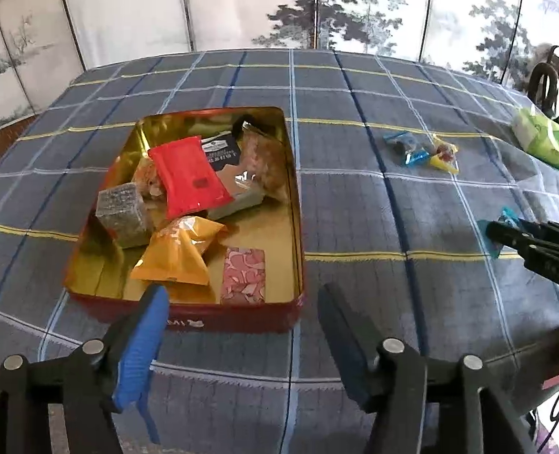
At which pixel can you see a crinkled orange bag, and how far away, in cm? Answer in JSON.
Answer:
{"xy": [177, 252], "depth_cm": 21.8}

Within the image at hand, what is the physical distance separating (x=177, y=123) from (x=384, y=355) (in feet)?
1.090

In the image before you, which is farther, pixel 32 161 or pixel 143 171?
pixel 32 161

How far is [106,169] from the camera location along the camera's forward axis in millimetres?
324

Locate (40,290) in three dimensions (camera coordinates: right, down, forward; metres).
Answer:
(-0.232, 0.067, 0.214)

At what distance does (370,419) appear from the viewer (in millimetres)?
167

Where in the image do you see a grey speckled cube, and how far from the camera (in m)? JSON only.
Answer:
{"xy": [122, 214], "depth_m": 0.209}

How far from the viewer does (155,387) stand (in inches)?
6.97

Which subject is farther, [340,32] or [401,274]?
[340,32]

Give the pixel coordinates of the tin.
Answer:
(296,195)

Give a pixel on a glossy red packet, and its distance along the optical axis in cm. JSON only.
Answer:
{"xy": [188, 176], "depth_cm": 26.7}

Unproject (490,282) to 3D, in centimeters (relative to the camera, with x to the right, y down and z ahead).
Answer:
(21.3, 5.7, 23.6)

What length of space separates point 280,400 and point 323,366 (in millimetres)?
39

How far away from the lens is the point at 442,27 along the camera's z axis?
2.953 ft

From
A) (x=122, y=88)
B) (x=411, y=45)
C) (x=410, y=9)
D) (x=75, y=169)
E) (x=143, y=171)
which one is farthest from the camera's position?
(x=411, y=45)

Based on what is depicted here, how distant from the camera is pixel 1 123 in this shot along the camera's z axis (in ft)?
3.427

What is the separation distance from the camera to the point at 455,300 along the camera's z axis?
22.5cm

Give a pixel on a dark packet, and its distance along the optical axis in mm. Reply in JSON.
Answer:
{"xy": [219, 149], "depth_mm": 316}

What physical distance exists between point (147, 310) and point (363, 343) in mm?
67

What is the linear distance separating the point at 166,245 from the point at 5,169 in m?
0.413

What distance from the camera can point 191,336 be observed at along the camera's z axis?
0.206 m

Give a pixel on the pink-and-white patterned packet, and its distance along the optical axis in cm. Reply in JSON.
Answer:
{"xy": [243, 276], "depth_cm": 21.2}

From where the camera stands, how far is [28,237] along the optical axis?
0.252m
